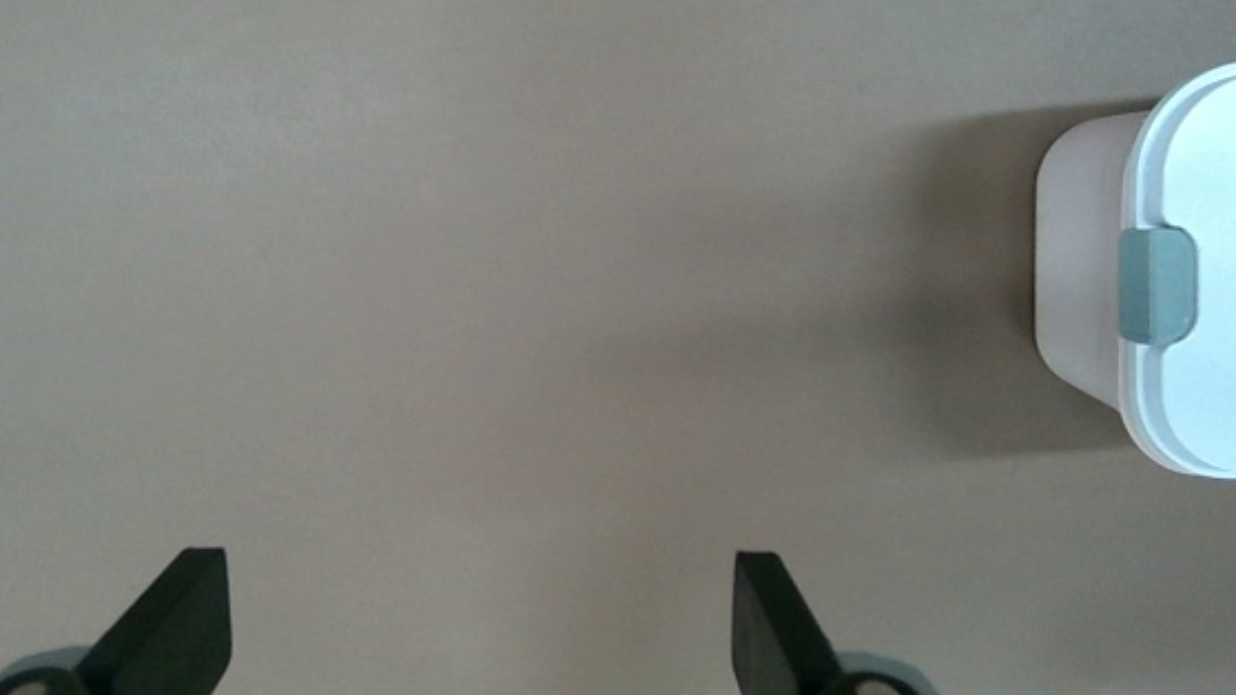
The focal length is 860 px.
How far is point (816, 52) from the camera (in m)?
0.603
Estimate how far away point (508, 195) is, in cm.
61.4
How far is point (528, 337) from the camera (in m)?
0.629
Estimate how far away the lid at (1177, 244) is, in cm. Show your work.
Real size ~ 22.0 cm
Endpoints: (1177, 89), (1177, 468)
Apparent size = 468 - 89 = 379 px
Depth = focal length * real size / apparent size = 860 * 22.0 / 379 = 49.9 cm
